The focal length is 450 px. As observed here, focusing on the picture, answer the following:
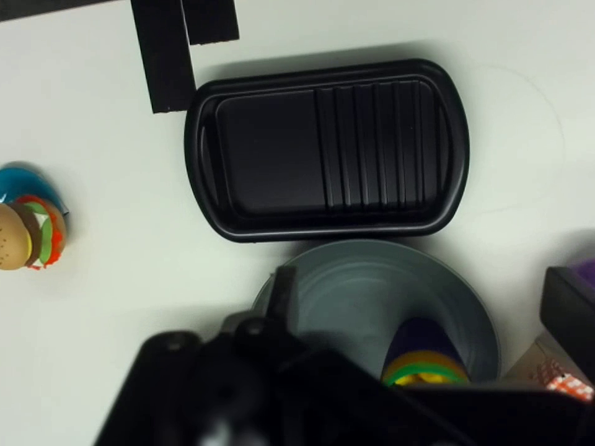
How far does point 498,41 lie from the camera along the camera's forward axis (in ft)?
1.214

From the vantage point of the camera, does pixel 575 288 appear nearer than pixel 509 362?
Yes

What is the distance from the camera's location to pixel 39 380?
24.22 inches

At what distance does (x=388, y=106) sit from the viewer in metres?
0.404

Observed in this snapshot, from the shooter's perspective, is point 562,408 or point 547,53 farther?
point 547,53

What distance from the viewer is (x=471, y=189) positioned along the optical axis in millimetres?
411

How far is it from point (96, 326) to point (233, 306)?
0.181 metres

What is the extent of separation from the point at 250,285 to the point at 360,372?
415 millimetres

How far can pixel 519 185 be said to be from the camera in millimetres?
399

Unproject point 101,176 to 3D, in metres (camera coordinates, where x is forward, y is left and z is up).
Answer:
(0.502, 0.207, 0.050)

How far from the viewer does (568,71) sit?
36.4 centimetres

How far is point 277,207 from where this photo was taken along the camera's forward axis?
46.3 centimetres

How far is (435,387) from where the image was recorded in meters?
0.097

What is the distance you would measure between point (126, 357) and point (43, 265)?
0.491 feet

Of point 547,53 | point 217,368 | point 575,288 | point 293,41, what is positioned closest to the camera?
point 217,368

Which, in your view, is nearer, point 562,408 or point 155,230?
point 562,408

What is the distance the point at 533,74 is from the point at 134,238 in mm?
429

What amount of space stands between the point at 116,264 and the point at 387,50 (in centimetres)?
37.2

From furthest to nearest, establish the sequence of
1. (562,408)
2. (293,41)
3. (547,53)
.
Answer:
(293,41) > (547,53) > (562,408)

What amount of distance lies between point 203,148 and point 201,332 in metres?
0.221

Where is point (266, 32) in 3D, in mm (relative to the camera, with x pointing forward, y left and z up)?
(415, 28, 172)

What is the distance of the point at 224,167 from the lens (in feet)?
1.516

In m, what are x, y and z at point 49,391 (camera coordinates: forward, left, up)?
(0.617, 0.321, -0.220)
